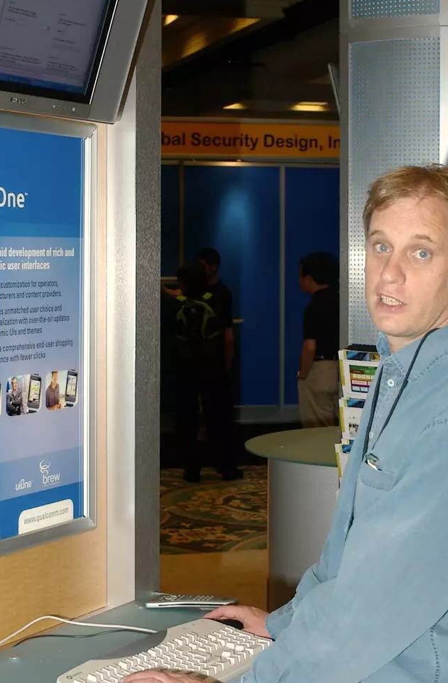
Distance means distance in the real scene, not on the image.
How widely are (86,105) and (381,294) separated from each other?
0.75 m

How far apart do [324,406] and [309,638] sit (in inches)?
249

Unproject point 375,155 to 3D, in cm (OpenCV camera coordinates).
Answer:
(61, -75, 466)

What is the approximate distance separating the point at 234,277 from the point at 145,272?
24.6ft

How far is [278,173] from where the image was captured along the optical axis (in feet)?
32.8

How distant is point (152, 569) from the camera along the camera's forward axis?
2.57 metres

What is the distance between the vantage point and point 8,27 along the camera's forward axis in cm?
198

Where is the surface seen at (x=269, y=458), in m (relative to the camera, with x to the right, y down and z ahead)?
(0.18, 0.45, 4.51)

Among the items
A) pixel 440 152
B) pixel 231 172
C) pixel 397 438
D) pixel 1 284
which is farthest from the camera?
pixel 231 172

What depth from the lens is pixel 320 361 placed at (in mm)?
8097

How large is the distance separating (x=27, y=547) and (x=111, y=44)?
99 centimetres

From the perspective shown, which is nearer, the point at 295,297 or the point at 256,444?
the point at 256,444

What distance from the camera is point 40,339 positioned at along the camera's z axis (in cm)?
230

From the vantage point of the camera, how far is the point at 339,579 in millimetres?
1716

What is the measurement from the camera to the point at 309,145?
1003cm

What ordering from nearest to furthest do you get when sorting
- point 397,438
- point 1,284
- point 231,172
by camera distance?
point 397,438 < point 1,284 < point 231,172

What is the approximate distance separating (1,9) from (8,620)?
1145 millimetres

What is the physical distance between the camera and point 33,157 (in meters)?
2.27

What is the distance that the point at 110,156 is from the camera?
2.48 meters

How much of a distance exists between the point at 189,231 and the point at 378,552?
8.18 metres

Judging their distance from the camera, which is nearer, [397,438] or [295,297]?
[397,438]

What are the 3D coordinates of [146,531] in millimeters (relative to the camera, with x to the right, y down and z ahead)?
(-167, 410, 2540)
